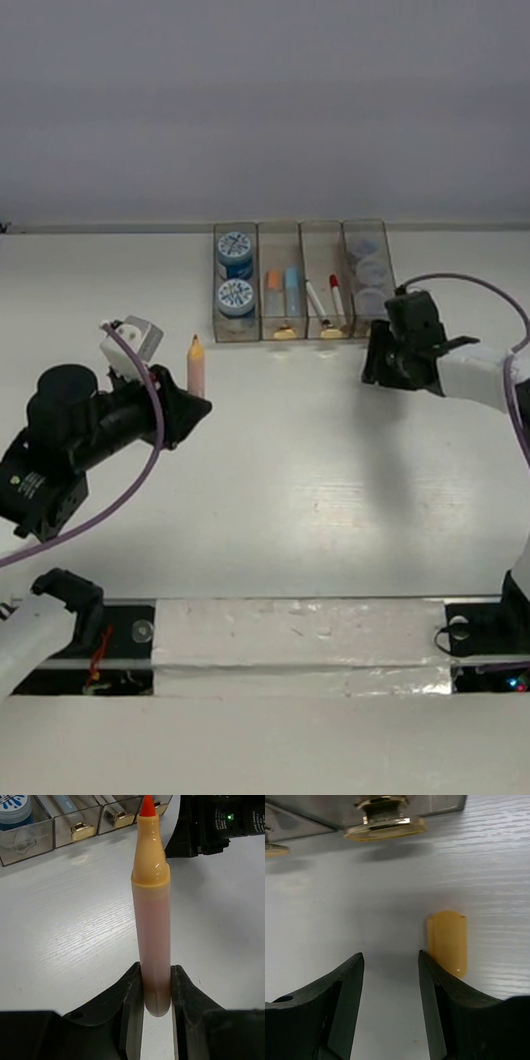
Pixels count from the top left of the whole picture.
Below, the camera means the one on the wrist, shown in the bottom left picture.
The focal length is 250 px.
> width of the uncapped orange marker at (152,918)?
1.3 cm
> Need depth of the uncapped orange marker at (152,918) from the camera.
9.1 cm
